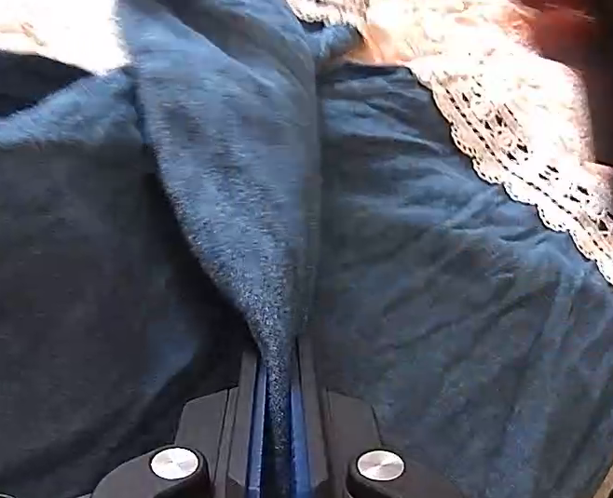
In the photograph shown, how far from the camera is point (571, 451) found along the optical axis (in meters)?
0.16

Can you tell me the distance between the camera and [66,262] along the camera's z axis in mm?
115

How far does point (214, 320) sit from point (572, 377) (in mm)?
123

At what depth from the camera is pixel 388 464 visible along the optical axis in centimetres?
8.0

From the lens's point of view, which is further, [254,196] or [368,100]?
[368,100]

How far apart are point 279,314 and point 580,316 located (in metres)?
0.13

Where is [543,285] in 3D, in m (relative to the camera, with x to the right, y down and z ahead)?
(0.086, 0.014, 0.195)

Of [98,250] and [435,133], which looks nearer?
[98,250]

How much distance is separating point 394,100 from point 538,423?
0.484 feet

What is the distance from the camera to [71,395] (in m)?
0.11

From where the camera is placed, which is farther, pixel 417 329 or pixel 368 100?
pixel 368 100

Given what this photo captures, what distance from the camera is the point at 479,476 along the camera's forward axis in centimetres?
14.1

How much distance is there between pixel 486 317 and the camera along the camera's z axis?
6.96 inches

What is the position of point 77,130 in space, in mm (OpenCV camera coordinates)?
(-56, -29, 131)

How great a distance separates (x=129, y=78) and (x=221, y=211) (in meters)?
0.05

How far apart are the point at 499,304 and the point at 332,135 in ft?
0.28

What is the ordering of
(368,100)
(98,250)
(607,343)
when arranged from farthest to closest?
(368,100) > (607,343) > (98,250)

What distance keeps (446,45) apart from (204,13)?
0.615ft

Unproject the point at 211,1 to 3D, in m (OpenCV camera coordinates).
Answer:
(-0.034, -0.091, 0.195)

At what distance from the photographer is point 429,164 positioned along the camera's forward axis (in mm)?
222

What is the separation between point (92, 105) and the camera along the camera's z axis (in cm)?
14.0

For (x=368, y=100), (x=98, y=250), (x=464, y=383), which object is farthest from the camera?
(x=368, y=100)

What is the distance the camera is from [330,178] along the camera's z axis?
0.628 ft
